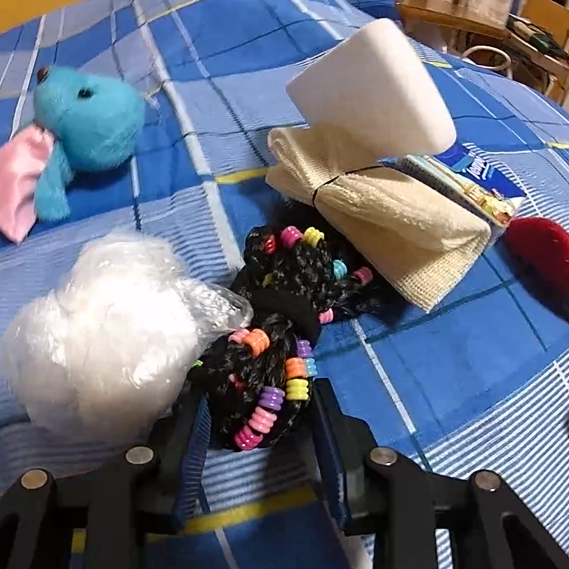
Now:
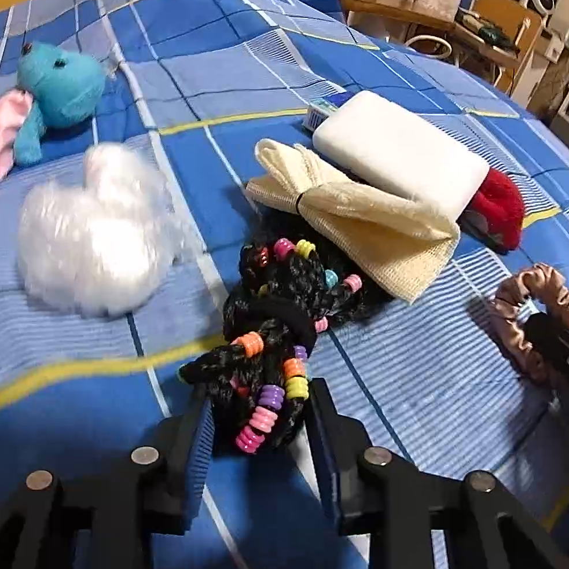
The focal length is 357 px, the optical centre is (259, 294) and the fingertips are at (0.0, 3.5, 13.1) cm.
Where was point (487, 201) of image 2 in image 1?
out of view
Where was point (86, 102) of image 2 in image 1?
[121, 144]
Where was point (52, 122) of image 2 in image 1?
[81, 166]
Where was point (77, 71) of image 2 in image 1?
[108, 104]
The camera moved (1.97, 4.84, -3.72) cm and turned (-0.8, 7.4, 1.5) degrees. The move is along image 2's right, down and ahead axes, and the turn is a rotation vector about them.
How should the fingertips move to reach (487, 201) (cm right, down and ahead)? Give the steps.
Same point in image 1: out of view, so can't triangulate
Estimated depth ≈ 18.6 cm
Right of the camera ≈ 14.3 cm
Down from the camera ≈ -5.9 cm
Offset = (right, down, depth) − fingertips = (14.3, -5.9, 18.6) − (0.0, 3.5, 13.1) = (14.3, -9.4, 5.5) cm
If I closed now, would that point be between the fingertips? no
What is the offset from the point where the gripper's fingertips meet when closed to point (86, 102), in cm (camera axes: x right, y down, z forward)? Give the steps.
Same point in image 1: (121, 144)
Lens distortion: too large to triangulate
Estimated depth ≈ 19.6 cm
Right of the camera ≈ -11.8 cm
Down from the camera ≈ -13.1 cm
Offset = (right, down, depth) − fingertips = (-11.8, -13.1, 19.6) − (0.0, 3.5, 13.1) = (-11.8, -16.6, 6.5) cm
If I closed now, would that point be between the fingertips? no
